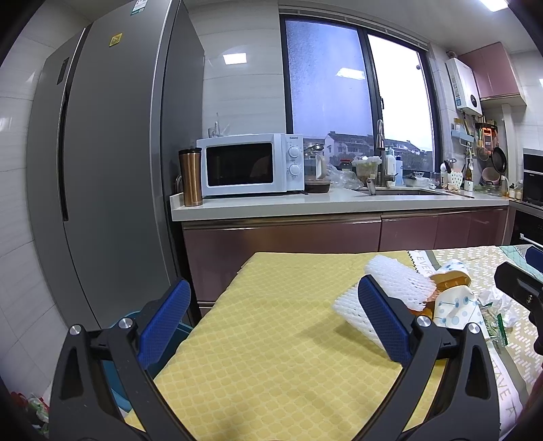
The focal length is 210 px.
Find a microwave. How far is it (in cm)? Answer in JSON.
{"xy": [238, 164], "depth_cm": 85.0}
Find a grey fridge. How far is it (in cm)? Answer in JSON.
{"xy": [117, 104], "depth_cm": 47.1}
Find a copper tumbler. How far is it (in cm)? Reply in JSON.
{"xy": [189, 156], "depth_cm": 66.6}
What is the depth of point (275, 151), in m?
0.818
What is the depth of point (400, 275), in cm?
25.2
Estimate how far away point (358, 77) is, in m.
1.226
